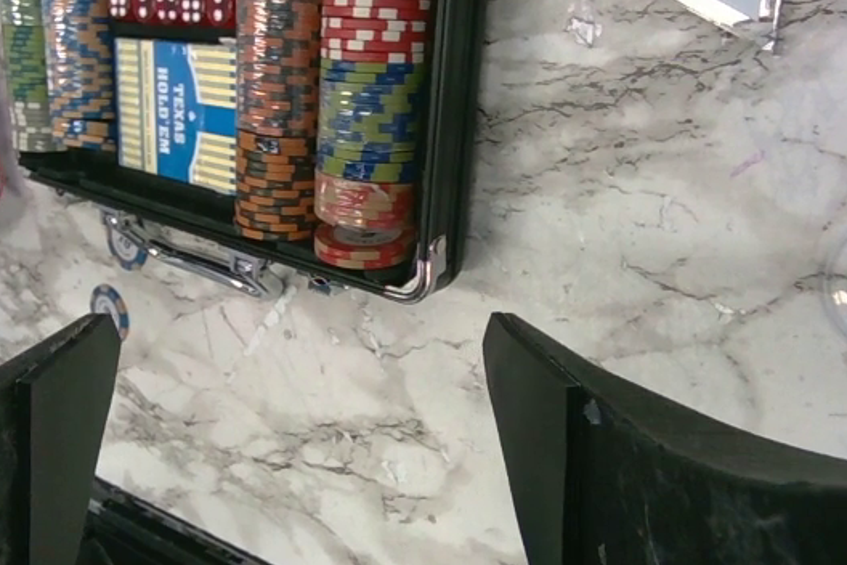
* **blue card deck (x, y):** (182, 93)
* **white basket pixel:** No white basket visible.
